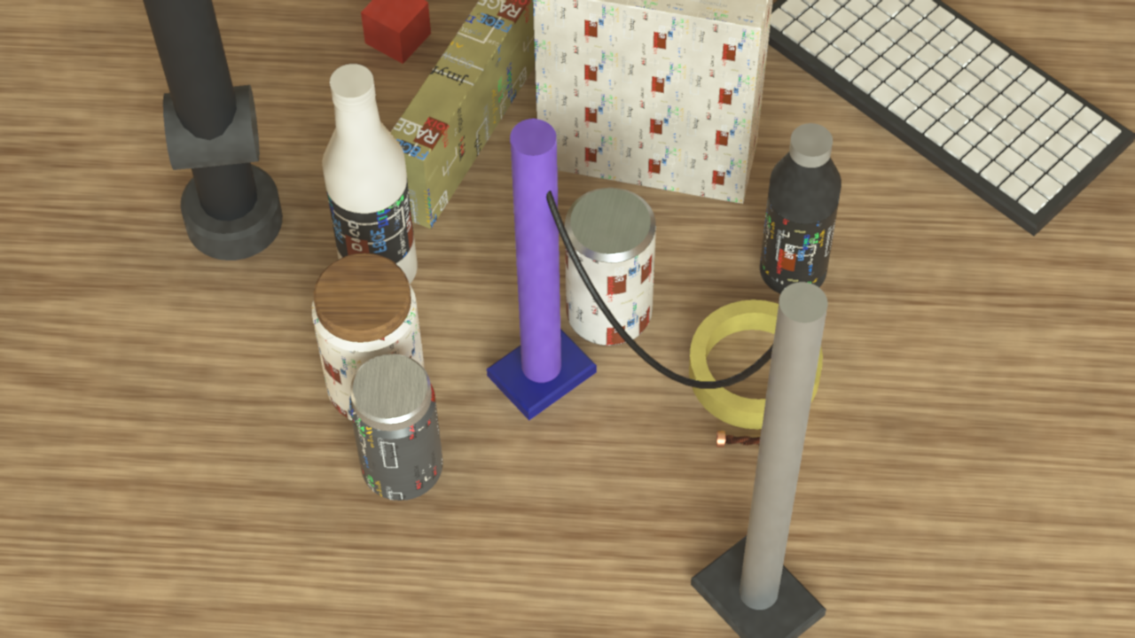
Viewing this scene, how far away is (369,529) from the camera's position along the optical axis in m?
1.57

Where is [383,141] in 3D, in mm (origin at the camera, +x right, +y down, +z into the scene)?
(-131, -127, 1549)

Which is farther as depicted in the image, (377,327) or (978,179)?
(978,179)

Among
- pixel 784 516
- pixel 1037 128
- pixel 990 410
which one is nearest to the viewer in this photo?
pixel 784 516

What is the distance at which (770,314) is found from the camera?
64.59 inches

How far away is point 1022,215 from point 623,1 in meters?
0.38

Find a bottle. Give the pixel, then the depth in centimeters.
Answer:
[366,176], 155.4 centimeters

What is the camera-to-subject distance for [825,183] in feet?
5.15

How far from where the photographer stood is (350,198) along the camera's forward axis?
157.0cm

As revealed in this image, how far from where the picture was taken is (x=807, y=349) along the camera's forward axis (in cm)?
122.7

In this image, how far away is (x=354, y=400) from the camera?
58.87 inches

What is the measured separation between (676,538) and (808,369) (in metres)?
0.35

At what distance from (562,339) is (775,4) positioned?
14.77 inches

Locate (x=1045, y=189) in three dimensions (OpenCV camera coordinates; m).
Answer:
(0.377, -0.102, 1.709)

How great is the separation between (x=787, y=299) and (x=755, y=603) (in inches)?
14.49

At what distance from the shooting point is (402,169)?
61.97 inches

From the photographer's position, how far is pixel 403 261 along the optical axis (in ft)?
5.43

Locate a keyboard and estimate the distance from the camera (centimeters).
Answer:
[955, 98], 175.8 centimeters

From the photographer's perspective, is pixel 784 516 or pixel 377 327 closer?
pixel 784 516
